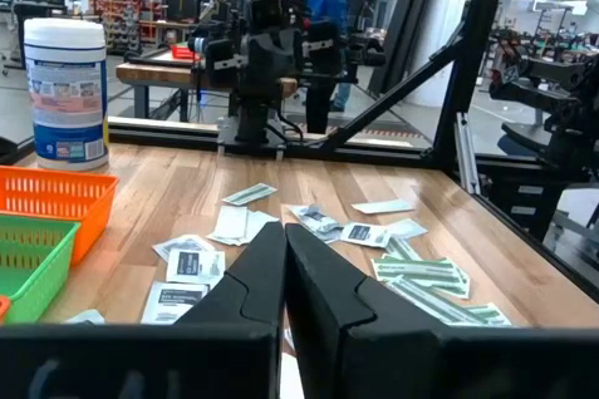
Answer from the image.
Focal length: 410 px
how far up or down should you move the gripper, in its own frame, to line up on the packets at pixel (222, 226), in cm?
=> down by 16.8 centimetres
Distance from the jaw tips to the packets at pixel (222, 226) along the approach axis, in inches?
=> approx. 13.7 inches
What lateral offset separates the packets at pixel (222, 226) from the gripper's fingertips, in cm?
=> left by 4.7 centimetres
